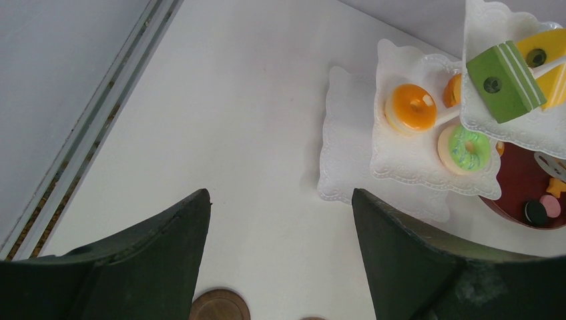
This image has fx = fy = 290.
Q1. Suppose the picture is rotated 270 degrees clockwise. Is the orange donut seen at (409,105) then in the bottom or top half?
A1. top

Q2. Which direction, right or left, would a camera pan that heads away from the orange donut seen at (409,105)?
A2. left

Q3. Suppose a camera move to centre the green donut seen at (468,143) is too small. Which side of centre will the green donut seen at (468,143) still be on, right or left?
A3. right

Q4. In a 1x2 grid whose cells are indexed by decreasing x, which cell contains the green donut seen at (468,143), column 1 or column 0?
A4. column 0

